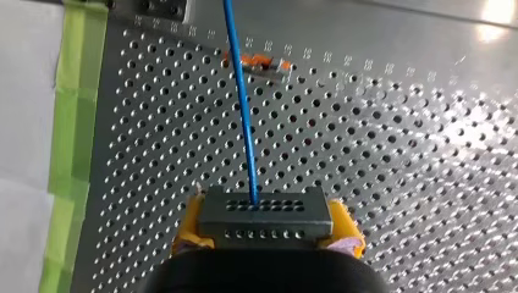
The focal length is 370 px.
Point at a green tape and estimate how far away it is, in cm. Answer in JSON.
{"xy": [84, 16], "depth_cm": 39.2}
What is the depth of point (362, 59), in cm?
35.8
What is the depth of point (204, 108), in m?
0.389
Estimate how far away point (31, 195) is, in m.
0.439
